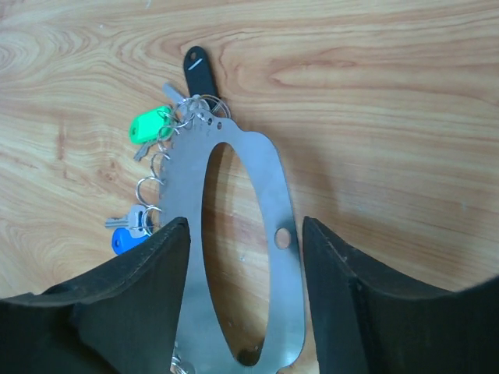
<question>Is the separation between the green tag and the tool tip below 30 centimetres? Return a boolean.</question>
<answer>true</answer>
